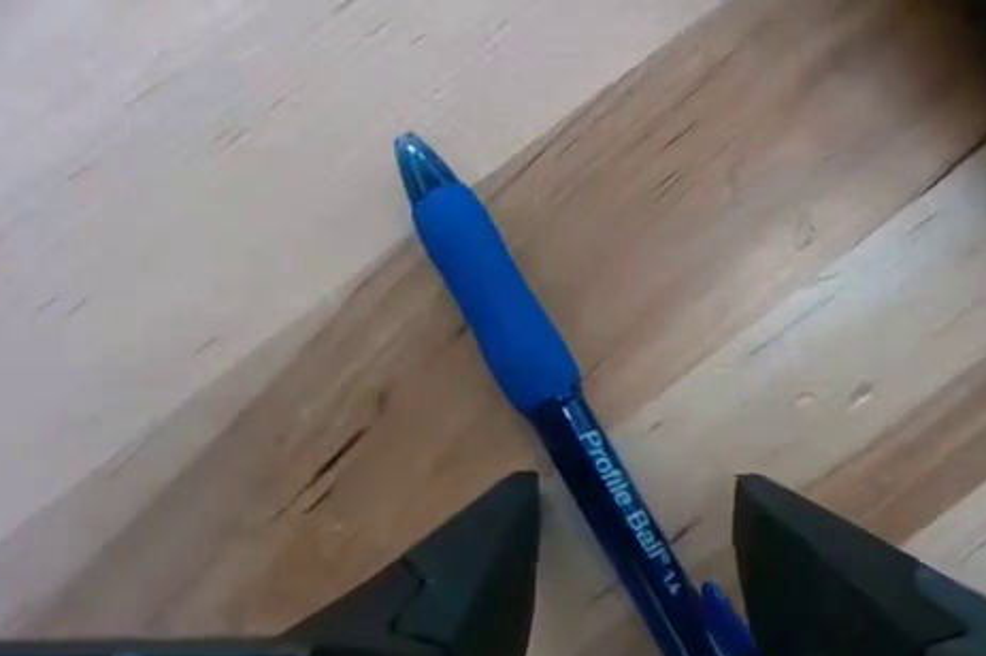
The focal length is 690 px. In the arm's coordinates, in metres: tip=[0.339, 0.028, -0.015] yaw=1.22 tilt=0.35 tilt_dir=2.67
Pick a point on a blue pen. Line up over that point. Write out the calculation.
Blue pen: pixel (539, 384)
Going straight down, the gripper lands at: (647, 509)
Gap right in the picture: about -0.017 m
Gap up in the picture: about 0.019 m
Picture right, in the arm's axes = (cos(yaw), sin(yaw)) = (cos(1.22), sin(1.22)) = (0.344, 0.939)
Picture up, in the arm's axes = (-sin(yaw), cos(yaw)) = (-0.939, 0.344)
Move = gap right * picture right + gap up * picture up = -0.017 * (0.344, 0.939) + 0.019 * (-0.939, 0.344) = (-0.024, -0.009) m
New position = tip + move = (0.339, 0.028) + (-0.024, -0.009) = (0.315, 0.019) m
Distance to move = sqrt((-0.024)^2 + (-0.009)^2) = 0.026 m
Lined up already (within 0.02 m)? 0.026 >= 0.02, so no
